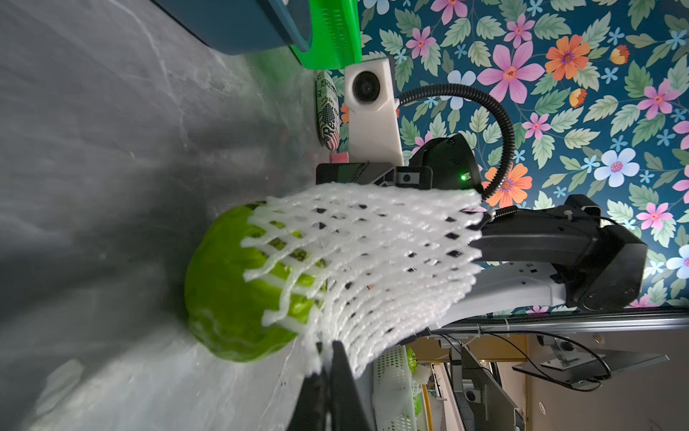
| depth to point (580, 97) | 59.7 cm |
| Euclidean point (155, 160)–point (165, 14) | 8.2 cm |
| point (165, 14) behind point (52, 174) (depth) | 5.5 cm |
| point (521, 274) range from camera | 34.6 cm |
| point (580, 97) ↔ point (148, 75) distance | 88.0 cm |
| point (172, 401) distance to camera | 11.1 cm |
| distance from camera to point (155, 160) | 11.7 cm |
